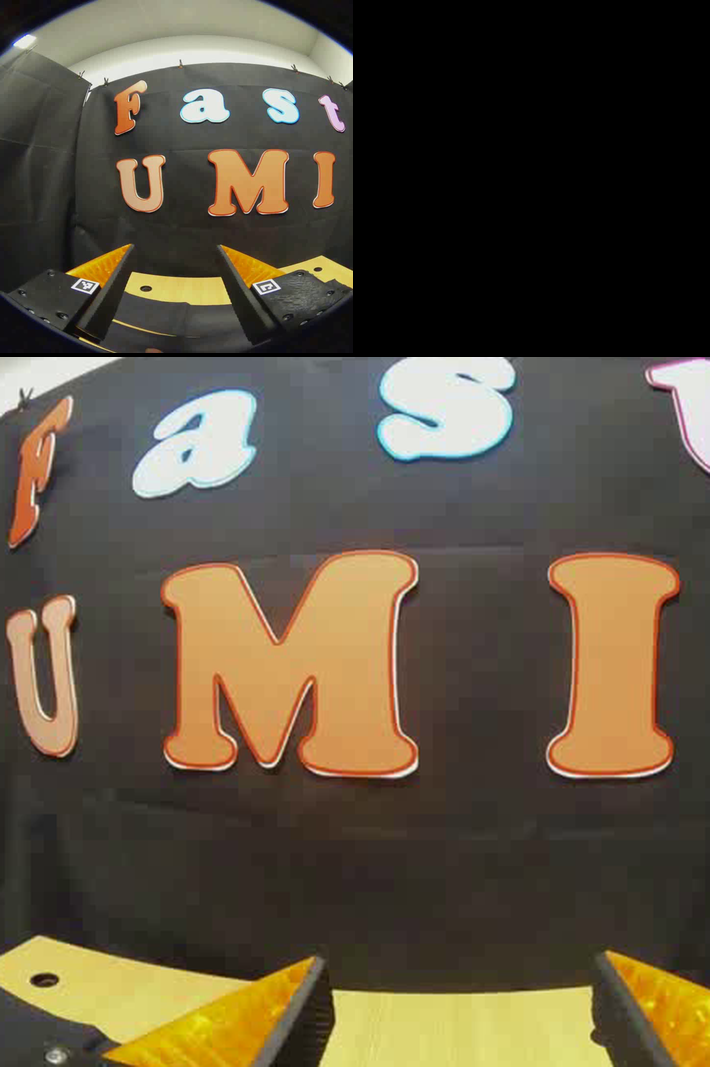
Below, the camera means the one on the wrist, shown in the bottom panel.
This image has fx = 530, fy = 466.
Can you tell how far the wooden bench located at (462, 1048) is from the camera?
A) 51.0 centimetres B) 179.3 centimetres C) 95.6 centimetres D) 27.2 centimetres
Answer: A
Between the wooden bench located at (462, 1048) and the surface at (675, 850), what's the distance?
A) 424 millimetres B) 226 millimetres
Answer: A
